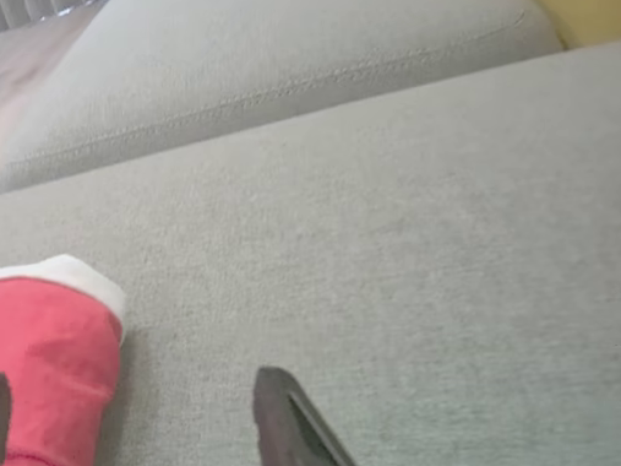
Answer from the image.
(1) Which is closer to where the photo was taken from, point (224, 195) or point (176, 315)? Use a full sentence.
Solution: Measured from the camera, the closer of point (224, 195) and point (176, 315) is point (176, 315).
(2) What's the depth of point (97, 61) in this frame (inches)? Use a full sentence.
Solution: Looking through the camera, point (97, 61) is about 28.0 inches away.
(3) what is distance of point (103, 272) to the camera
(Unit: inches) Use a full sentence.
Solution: The range from the camera to point (103, 272) is 10.7 inches.
